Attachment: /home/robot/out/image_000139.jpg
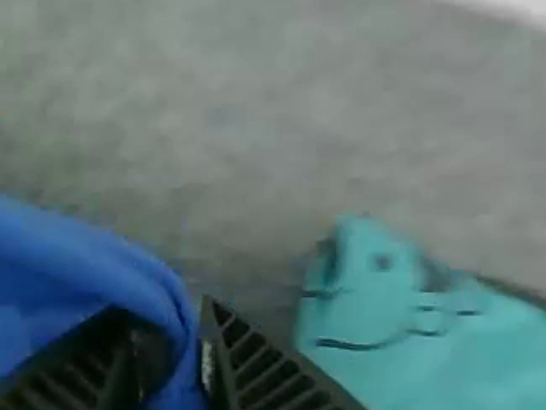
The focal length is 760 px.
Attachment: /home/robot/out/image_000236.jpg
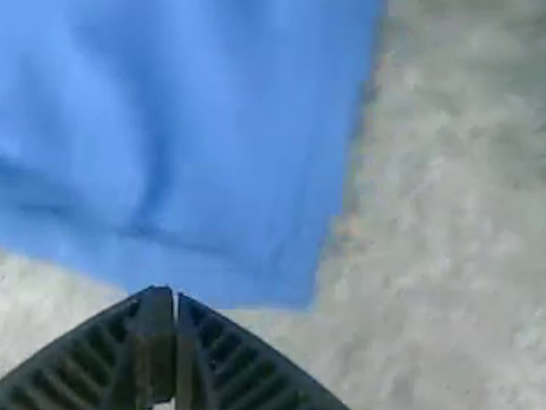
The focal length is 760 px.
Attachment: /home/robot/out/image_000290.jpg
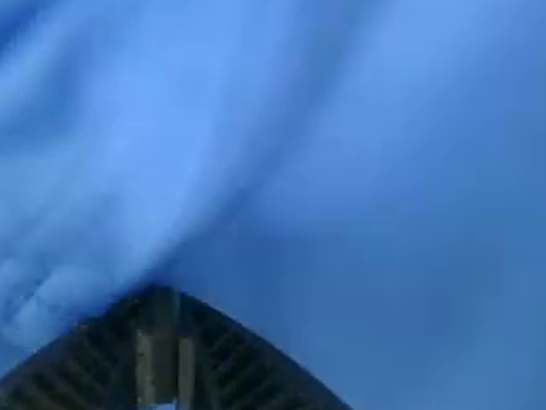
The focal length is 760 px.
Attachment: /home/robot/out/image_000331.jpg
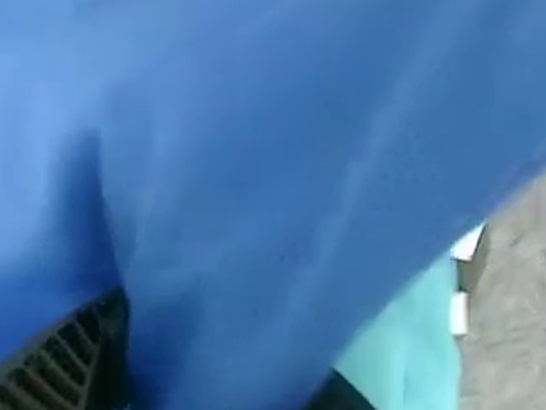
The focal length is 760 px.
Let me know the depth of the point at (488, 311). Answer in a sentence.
The point at (488, 311) appears at a camera distance of 28.4 centimetres.
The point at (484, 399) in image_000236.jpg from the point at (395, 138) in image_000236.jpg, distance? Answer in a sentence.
The segment joining the point at (484, 399) in image_000236.jpg and the point at (395, 138) in image_000236.jpg has a length of 8.9 centimetres.
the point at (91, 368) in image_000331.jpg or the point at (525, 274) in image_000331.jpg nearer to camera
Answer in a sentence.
Between the point at (525, 274) in image_000331.jpg and the point at (91, 368) in image_000331.jpg, the nearer to the camera turns out to be the point at (91, 368) in image_000331.jpg.
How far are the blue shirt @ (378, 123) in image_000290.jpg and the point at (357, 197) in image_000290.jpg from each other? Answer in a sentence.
The actual distance between the blue shirt @ (378, 123) in image_000290.jpg and the point at (357, 197) in image_000290.jpg is close to 1.4 centimetres.
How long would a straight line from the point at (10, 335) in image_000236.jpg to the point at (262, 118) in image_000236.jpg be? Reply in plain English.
Straight-line distance, the point at (10, 335) in image_000236.jpg to the point at (262, 118) in image_000236.jpg: 10.0 centimetres.
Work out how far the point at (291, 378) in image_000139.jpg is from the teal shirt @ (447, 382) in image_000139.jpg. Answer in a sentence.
The real-world distance between the point at (291, 378) in image_000139.jpg and the teal shirt @ (447, 382) in image_000139.jpg is approximately 24.8 centimetres.
